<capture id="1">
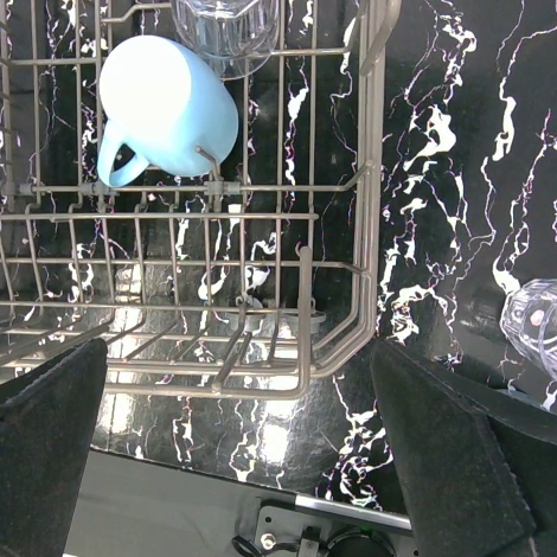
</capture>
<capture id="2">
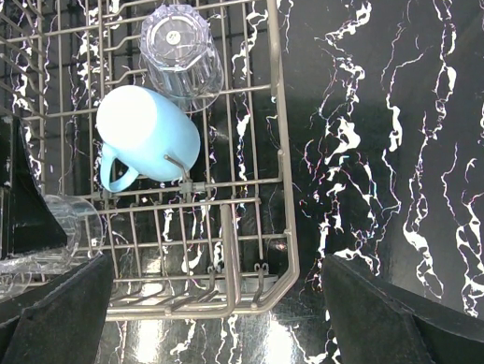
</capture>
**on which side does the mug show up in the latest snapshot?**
left

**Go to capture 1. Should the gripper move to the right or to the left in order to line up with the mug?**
left

